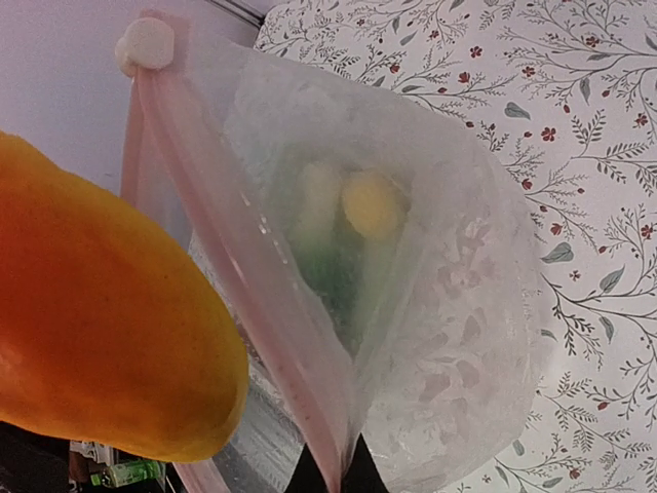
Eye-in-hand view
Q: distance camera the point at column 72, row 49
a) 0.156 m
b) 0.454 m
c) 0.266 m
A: b)
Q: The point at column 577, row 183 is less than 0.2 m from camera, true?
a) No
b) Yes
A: a)
